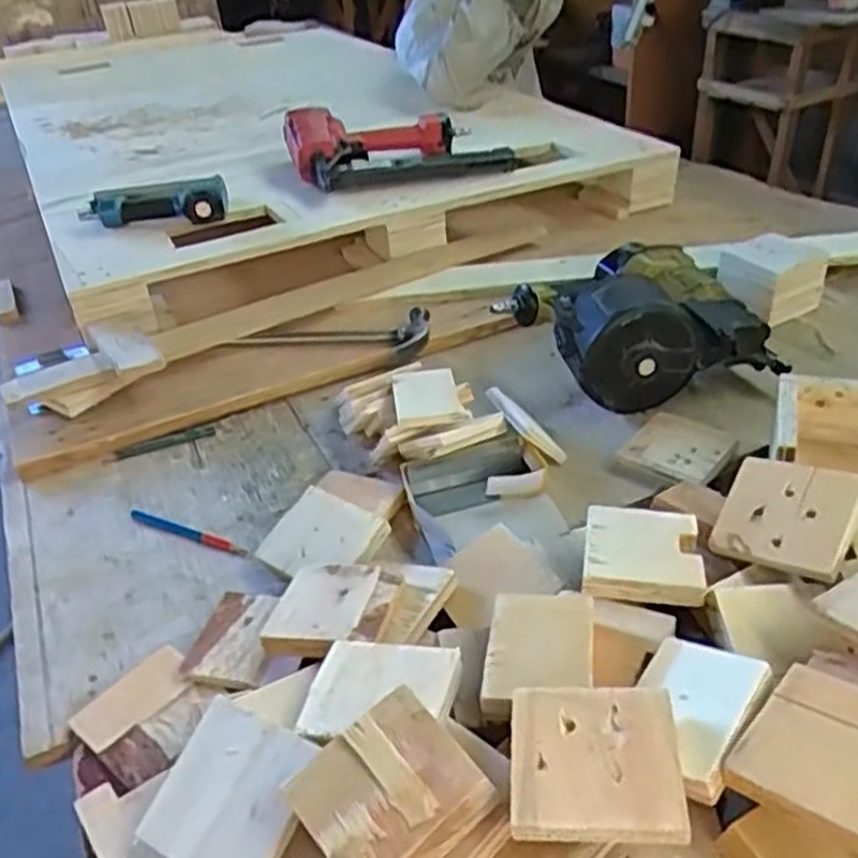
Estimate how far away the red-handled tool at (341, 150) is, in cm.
122.7
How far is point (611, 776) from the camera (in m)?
0.438
